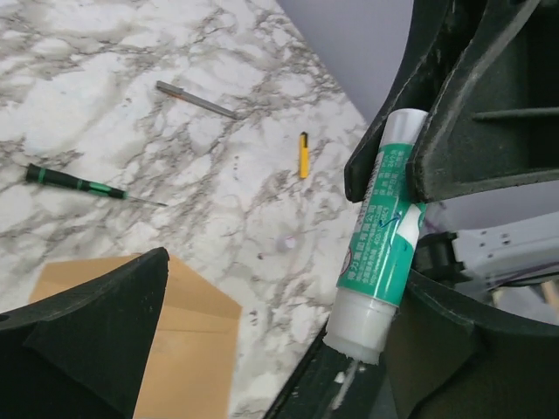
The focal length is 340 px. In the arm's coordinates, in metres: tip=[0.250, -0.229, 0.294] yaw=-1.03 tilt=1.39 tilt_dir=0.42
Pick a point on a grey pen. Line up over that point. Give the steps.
Grey pen: at (166, 87)
Spot straight below the gripper: (266, 257)
Offset right in the image ~ -0.019 m
Offset up in the image ~ 0.334 m
Image right, in the arm's axes = (cos(yaw), sin(yaw)) = (cos(-1.03), sin(-1.03)) = (0.515, -0.857)
Image up, in the arm's axes = (-sin(yaw), cos(yaw)) = (0.857, 0.515)
Move = offset right * image right + offset up * image up = -0.019 * (0.515, -0.857) + 0.334 * (0.857, 0.515) = (0.276, 0.188) m
Target = tip + move = (0.250, -0.229) + (0.276, 0.188) = (0.526, -0.041) m
Length of the move = sqrt(0.276**2 + 0.188**2) = 0.334 m
Lined up before the move (within 0.02 m)? 0.334 >= 0.02, so no
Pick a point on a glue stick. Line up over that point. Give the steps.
Glue stick: at (377, 264)
Spot straight below the gripper: (266, 257)
Offset right in the image ~ 0.001 m
Offset up in the image ~ -0.020 m
Image right, in the arm's axes = (cos(yaw), sin(yaw)) = (cos(-1.03), sin(-1.03)) = (0.515, -0.857)
Image up, in the arm's axes = (-sin(yaw), cos(yaw)) = (0.857, 0.515)
Move = offset right * image right + offset up * image up = 0.001 * (0.515, -0.857) + (-0.020) * (0.857, 0.515) = (-0.017, -0.011) m
Target = tip + move = (0.250, -0.229) + (-0.017, -0.011) = (0.233, -0.240) m
Length of the move = sqrt((-0.017)**2 + (-0.011)**2) = 0.02025 m
Lined up before the move (within 0.02 m)? 0.02025 >= 0.02, so no
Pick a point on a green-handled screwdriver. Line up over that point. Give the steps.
Green-handled screwdriver: at (39, 175)
Spot straight below the gripper: (266, 257)
Offset right in the image ~ -0.122 m
Offset up in the image ~ 0.145 m
Image right, in the arm's axes = (cos(yaw), sin(yaw)) = (cos(-1.03), sin(-1.03)) = (0.515, -0.857)
Image up, in the arm's axes = (-sin(yaw), cos(yaw)) = (0.857, 0.515)
Move = offset right * image right + offset up * image up = -0.122 * (0.515, -0.857) + 0.145 * (0.857, 0.515) = (0.061, 0.179) m
Target = tip + move = (0.250, -0.229) + (0.061, 0.179) = (0.311, -0.050) m
Length of the move = sqrt(0.061**2 + 0.179**2) = 0.189 m
Lined up before the move (within 0.02 m)? 0.189 >= 0.02, so no
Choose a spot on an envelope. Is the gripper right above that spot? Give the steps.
Envelope: at (190, 361)
Spot straight below the gripper: (266, 257)
Offset right in the image ~ 0.068 m, ignoring height (the point only appears left of the landing spot because of the viewpoint)
Offset up in the image ~ -0.025 m
Image right, in the arm's axes = (cos(yaw), sin(yaw)) = (cos(-1.03), sin(-1.03)) = (0.515, -0.857)
Image up, in the arm's axes = (-sin(yaw), cos(yaw)) = (0.857, 0.515)
Move = offset right * image right + offset up * image up = 0.068 * (0.515, -0.857) + (-0.025) * (0.857, 0.515) = (0.014, -0.071) m
Target = tip + move = (0.250, -0.229) + (0.014, -0.071) = (0.264, -0.300) m
Length of the move = sqrt(0.014**2 + (-0.071)**2) = 0.072 m
Lined up (within 0.02 m)? 0.072 >= 0.02, so no
